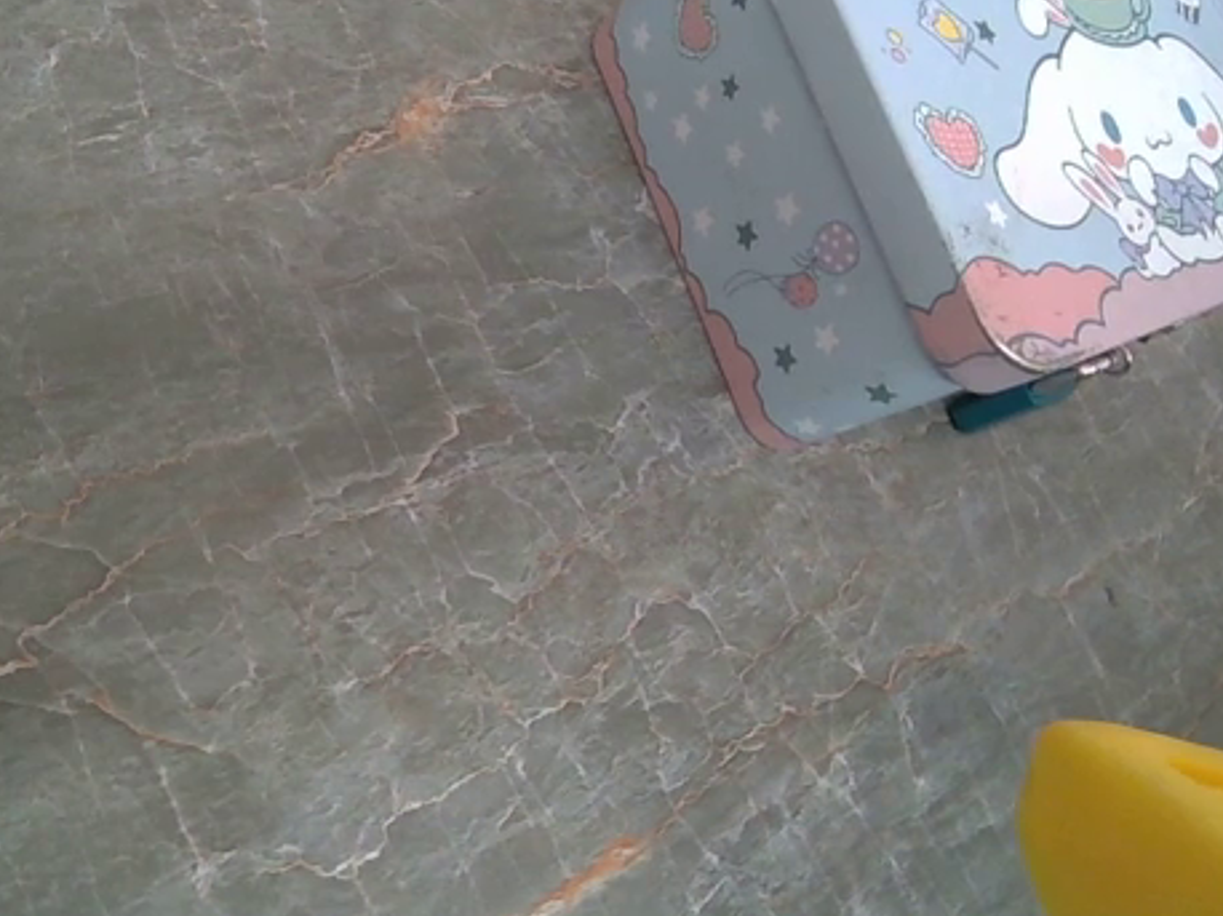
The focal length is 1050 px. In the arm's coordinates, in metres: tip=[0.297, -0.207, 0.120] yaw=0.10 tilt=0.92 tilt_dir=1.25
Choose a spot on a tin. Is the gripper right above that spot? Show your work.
Tin: pixel (978, 86)
Spot straight below the gripper: (212, 773)
Offset right in the image ~ 0.130 m
Offset up in the image ~ 0.135 m
Image right, in the arm's axes = (cos(yaw), sin(yaw)) = (cos(0.10), sin(0.10)) = (0.995, 0.100)
Image up, in the arm's axes = (-sin(yaw), cos(yaw)) = (-0.100, 0.995)
Move = offset right * image right + offset up * image up = 0.130 * (0.995, 0.100) + 0.135 * (-0.100, 0.995) = (0.116, 0.147) m
Target = tip + move = (0.297, -0.207) + (0.116, 0.147) = (0.413, -0.060) m
Length of the move = sqrt(0.116**2 + 0.147**2) = 0.187 m
Lined up (within 0.02 m)? 0.187 >= 0.02, so no
